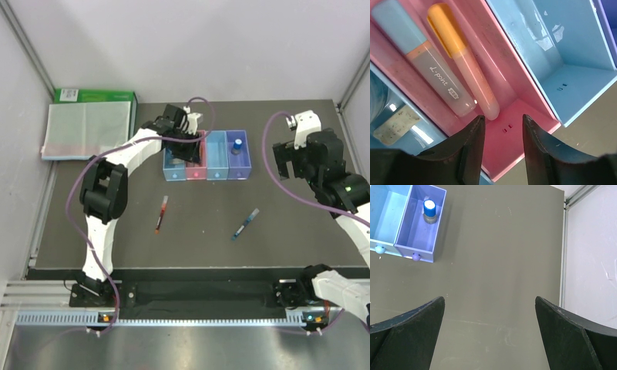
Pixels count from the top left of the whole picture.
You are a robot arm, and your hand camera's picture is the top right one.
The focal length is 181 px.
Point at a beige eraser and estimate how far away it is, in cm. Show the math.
Location: (395, 125)
Opposite edges: (389, 118), (404, 134)
Span in pixels = sqrt((404 - 389)^2 + (134 - 118)^2) = 22 px
True span ≈ 2.0 cm
Depth = focal length * true span / span in pixels = 181 * 2.0 / 22 = 16.5 cm
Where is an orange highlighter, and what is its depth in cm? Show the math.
Location: (464, 61)
Opposite edges: (434, 5), (493, 119)
Span in pixels = sqrt((493 - 434)^2 + (119 - 5)^2) = 128 px
True span ≈ 11.7 cm
Depth = focal length * true span / span in pixels = 181 * 11.7 / 128 = 16.5 cm
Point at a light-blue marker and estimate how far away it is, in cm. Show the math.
Location: (425, 59)
Opposite edges: (414, 65), (434, 49)
Span in pixels = sqrt((434 - 414)^2 + (65 - 49)^2) = 26 px
True span ≈ 2.2 cm
Depth = focal length * true span / span in pixels = 181 * 2.2 / 26 = 15.3 cm
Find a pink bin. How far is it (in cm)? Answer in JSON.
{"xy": [513, 119], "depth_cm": 18.7}
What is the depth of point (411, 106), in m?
0.113
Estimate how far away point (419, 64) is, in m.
0.154
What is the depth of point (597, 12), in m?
0.145
